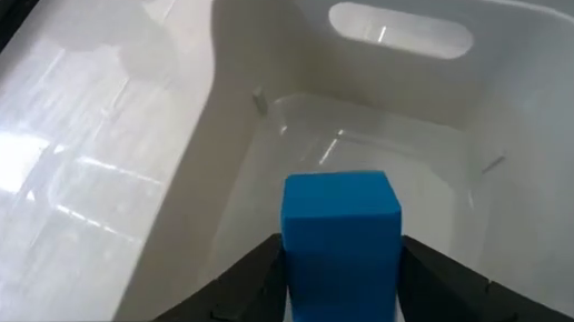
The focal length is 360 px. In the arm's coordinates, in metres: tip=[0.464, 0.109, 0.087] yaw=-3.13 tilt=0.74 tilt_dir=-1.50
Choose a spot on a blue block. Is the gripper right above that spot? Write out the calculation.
Blue block: at (339, 265)
Going straight down, the gripper lands at: (342, 249)
Error right in the picture ≈ -0.001 m
Error up in the picture ≈ -0.007 m
Picture right, in the arm's axes = (cos(yaw), sin(yaw)) = (cos(-3.13), sin(-3.13)) = (-1.000, -0.012)
Picture up, in the arm's axes = (-sin(yaw), cos(yaw)) = (0.012, -1.000)
Move = error right × picture right + error up × picture up = -0.001 × (-1.000, -0.012) + (-0.007) × (0.012, -1.000) = (0.001, 0.007) m
New position = tip + move = (0.464, 0.109) + (0.001, 0.007) = (0.465, 0.116) m
Distance to move = √(0.001² + 0.007²) = 0.007 m
Lined up (within 0.02 m)? 0.007 < 0.02, so yes
